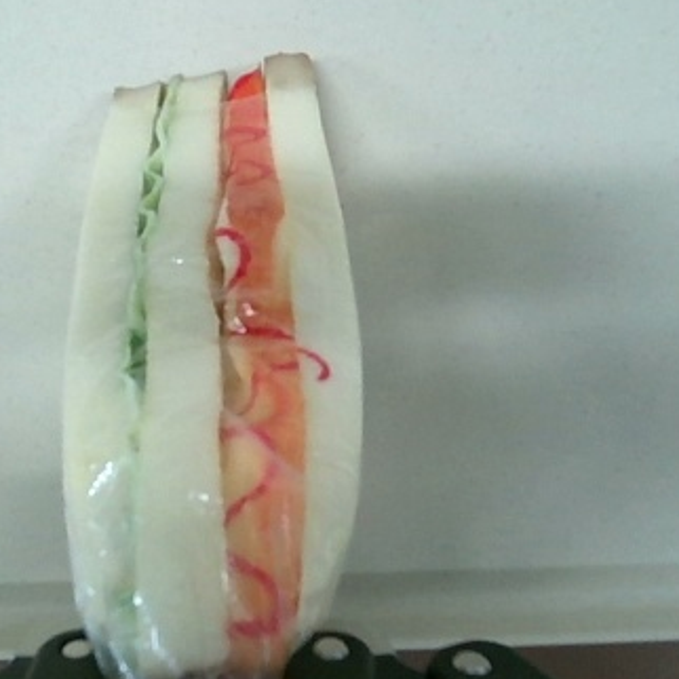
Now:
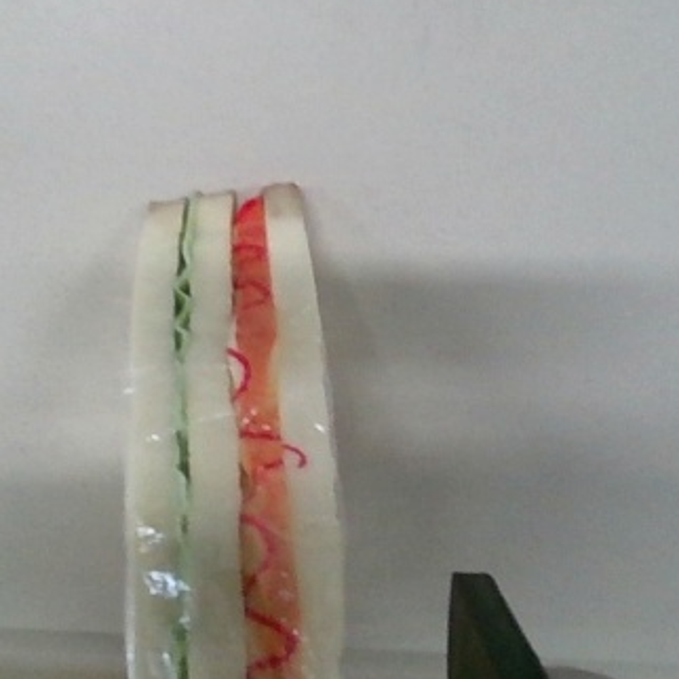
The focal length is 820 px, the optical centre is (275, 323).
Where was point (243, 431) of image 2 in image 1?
moved
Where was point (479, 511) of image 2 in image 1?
[652, 389]
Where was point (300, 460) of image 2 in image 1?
moved
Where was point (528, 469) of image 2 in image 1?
out of view
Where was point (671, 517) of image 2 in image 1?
out of view
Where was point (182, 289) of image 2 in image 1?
moved
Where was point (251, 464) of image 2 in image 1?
moved
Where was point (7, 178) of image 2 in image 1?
[35, 34]
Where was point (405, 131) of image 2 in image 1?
out of view
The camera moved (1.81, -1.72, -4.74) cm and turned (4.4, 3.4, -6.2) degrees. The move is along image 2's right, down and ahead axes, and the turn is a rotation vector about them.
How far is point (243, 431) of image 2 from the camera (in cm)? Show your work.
Same point in image 1: it moved, so can't triangulate
Depth by eye ≈ 18.5 cm
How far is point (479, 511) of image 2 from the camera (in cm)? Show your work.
Same point in image 1: (652, 389)
Lens distortion: small
Without the rotation = (652, 389) rotated by (-4.4, -3.4, 6.2) degrees = (586, 488)
Parallax in x = 586 - 479 = 107 px
Pixels from centre = 586 - 275 = 311 px
Depth = (focal length · move right - pixels from centre · move ahead) / parallax = (820 · 1.81 - 311 · (-4.74)) / 107 = (1484.2 - (-1474.14)) / 107 = 2958.34 / 107 = 27.6 cm
